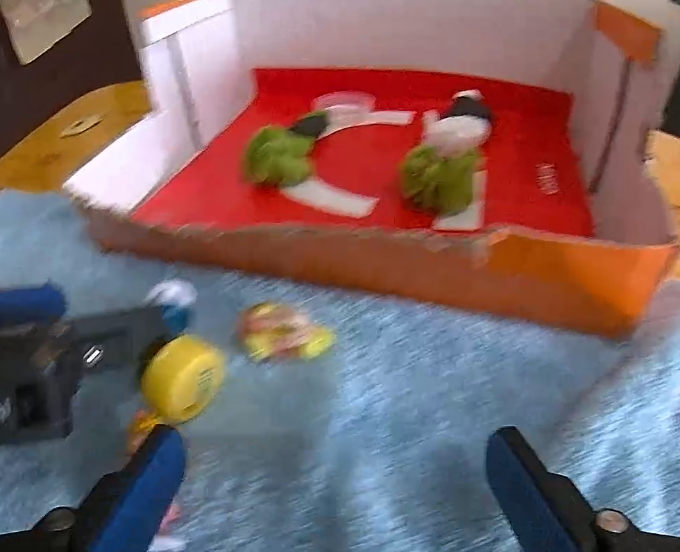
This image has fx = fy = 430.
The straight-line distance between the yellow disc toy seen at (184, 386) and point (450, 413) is 8.3 cm.
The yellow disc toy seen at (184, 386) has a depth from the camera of 12.0 cm.
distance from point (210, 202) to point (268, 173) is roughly 3.5 cm
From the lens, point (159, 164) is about 23.8 cm away.
